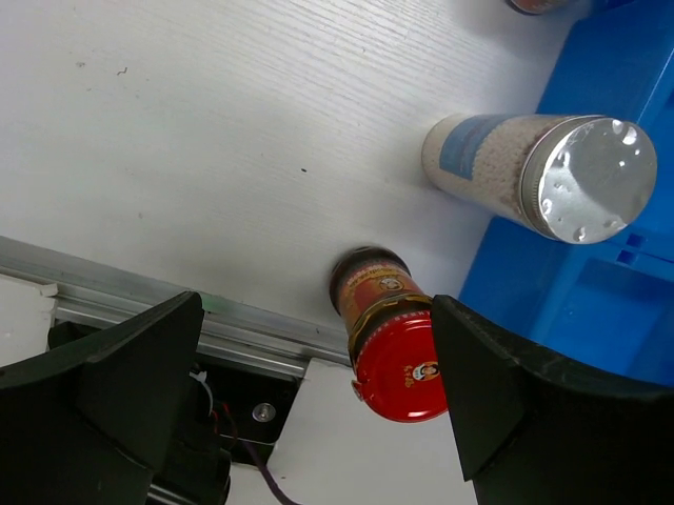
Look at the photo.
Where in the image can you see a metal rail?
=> 137,295
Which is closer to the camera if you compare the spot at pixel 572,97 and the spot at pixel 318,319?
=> The spot at pixel 572,97.
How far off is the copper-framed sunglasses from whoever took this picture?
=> I don't see the copper-framed sunglasses anywhere in the frame.
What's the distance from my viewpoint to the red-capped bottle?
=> Approximately 21 centimetres.
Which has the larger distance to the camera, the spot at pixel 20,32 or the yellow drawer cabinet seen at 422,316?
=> The camera can't see the yellow drawer cabinet from here.
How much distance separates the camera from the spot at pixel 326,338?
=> Approximately 36 centimetres.
